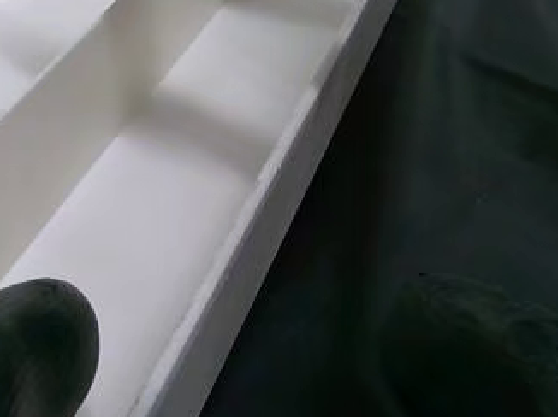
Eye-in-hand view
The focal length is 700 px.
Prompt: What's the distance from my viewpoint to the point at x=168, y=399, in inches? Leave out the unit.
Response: 3.9

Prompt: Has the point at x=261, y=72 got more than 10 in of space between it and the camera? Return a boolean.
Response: false

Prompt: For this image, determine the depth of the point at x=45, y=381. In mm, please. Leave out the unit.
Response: 77

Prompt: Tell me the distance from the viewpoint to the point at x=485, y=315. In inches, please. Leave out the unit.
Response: 3.2

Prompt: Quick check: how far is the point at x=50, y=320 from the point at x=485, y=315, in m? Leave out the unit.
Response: 0.050

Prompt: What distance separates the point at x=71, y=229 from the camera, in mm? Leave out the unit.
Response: 147

